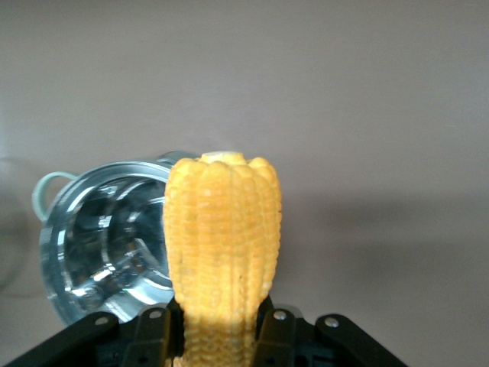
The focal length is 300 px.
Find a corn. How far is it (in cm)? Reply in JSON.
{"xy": [223, 204], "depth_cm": 11.5}
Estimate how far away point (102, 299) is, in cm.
37.7
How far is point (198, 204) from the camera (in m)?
0.116
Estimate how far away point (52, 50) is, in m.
0.460
